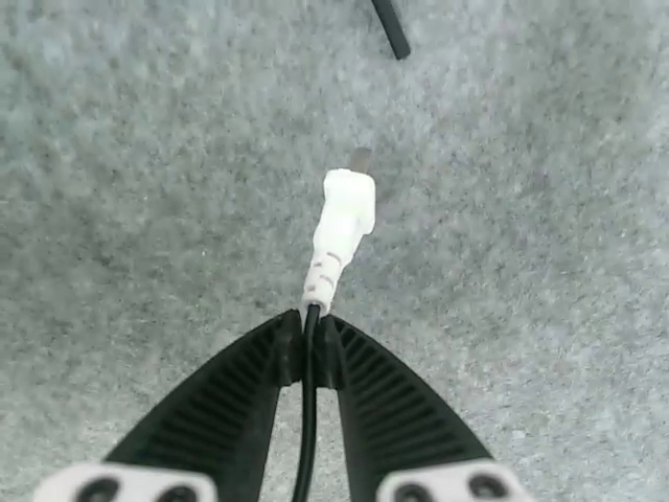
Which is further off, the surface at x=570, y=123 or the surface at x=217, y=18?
The surface at x=570, y=123

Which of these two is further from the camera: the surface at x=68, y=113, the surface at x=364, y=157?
The surface at x=364, y=157

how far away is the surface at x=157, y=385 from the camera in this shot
18.8 centimetres

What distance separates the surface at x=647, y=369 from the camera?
25.3 centimetres

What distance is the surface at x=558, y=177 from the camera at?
19.4 centimetres

